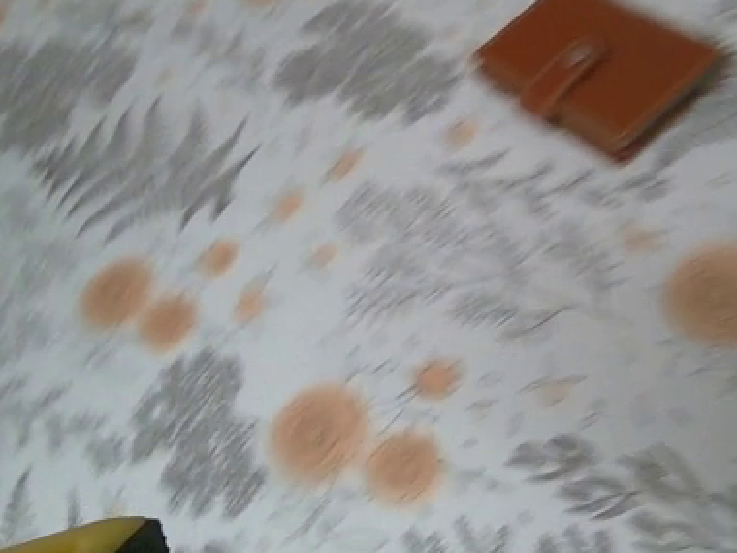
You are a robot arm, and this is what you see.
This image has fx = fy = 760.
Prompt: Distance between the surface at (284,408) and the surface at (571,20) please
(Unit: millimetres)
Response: The surface at (571,20) lies at a distance from the surface at (284,408) of about 234 millimetres.

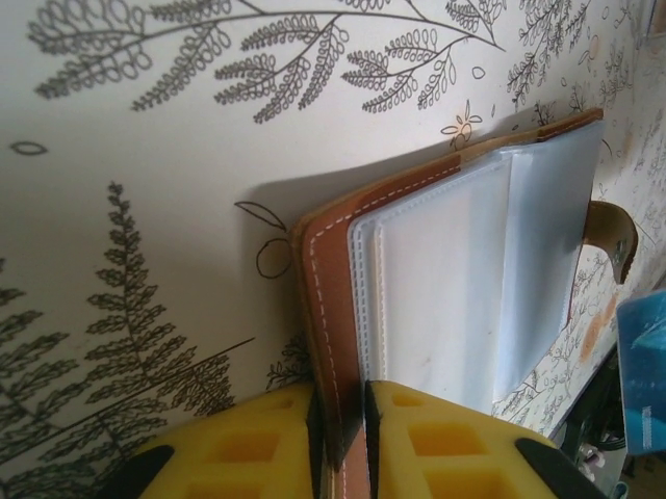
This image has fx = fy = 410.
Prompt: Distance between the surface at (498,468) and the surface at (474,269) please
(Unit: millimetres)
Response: The surface at (474,269) lies at a distance from the surface at (498,468) of about 66 millimetres.

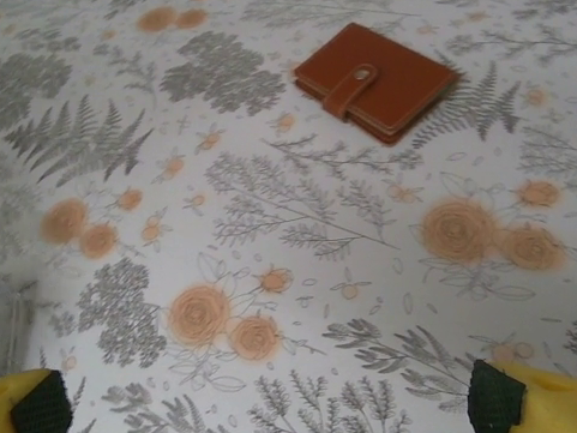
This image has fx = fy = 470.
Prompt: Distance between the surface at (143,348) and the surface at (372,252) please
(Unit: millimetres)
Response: The surface at (372,252) lies at a distance from the surface at (143,348) of about 160 millimetres.

